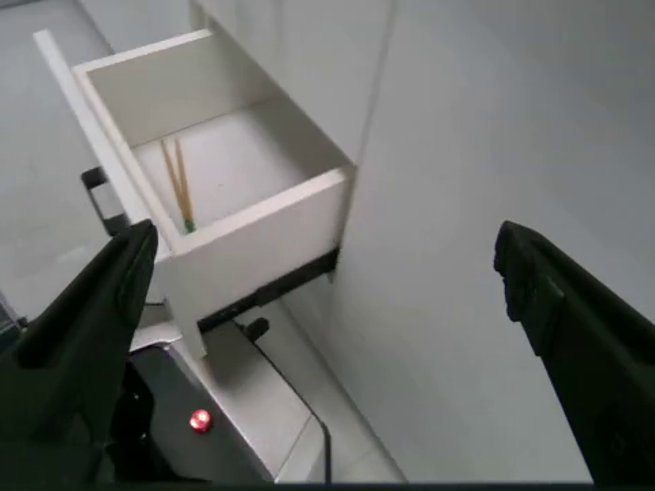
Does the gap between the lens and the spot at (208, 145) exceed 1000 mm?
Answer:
No.
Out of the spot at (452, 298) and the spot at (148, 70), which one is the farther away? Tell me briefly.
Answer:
The spot at (148, 70), by depth.
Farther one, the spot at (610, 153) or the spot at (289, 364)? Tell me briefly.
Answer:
Looks like the spot at (289, 364).
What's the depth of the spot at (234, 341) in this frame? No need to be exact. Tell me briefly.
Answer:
It's about 614 mm away.
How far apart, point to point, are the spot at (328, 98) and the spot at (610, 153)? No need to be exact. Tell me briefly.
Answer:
They're about 231 mm apart.
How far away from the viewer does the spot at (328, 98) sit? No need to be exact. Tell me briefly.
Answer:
The spot at (328, 98) sits about 382 mm away.
